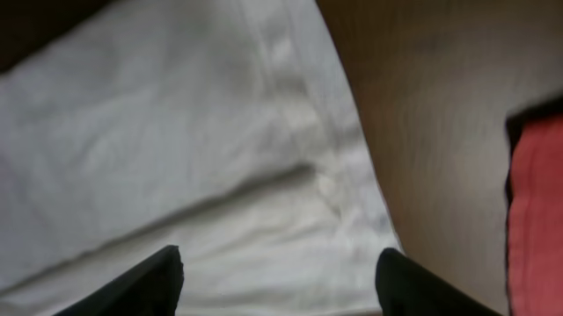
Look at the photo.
- Which half, bottom or top, does the red garment at (537, 170) occupy after the frame is given a three-quarter turn anticlockwise?
- Bottom
- After flipping this image so left swaps with right, is the white cloth at (182, 104) on the right or left?
- Right
